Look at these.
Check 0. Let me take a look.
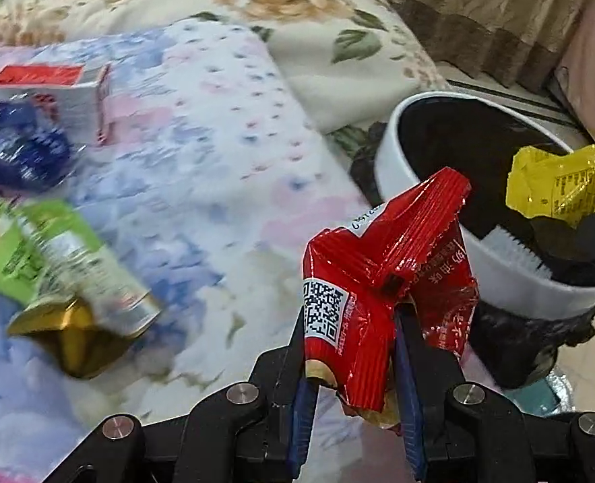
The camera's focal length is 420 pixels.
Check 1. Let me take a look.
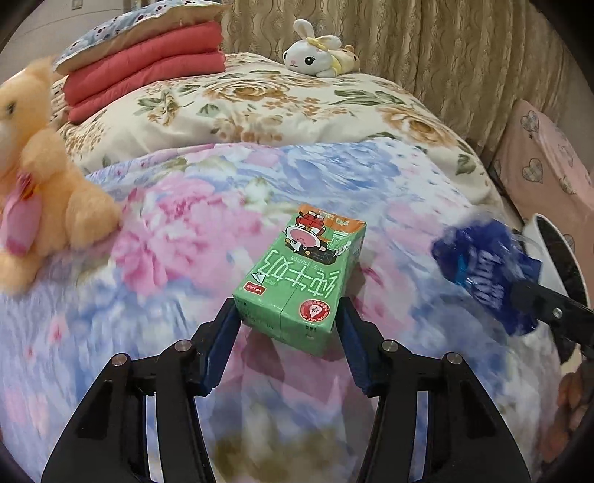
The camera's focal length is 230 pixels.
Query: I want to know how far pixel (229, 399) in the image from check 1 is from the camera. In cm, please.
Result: ~10.1 centimetres.
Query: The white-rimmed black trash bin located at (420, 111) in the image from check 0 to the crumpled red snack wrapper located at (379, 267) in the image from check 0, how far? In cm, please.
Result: ~22.6 centimetres.
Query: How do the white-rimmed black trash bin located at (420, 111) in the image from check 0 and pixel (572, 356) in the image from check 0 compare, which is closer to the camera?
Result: The white-rimmed black trash bin located at (420, 111) in the image from check 0.
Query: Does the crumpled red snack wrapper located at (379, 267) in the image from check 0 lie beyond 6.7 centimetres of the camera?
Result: Yes.
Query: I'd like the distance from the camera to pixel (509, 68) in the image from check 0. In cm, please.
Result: ~158.2 centimetres.
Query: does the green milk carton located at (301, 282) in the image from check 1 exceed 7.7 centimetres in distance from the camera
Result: Yes.
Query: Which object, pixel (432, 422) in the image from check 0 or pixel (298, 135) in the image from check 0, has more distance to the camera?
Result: Pixel (298, 135) in the image from check 0.
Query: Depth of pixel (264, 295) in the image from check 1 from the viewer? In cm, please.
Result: ~9.9 centimetres.
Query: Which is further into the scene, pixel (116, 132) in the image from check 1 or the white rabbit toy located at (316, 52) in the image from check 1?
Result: The white rabbit toy located at (316, 52) in the image from check 1.
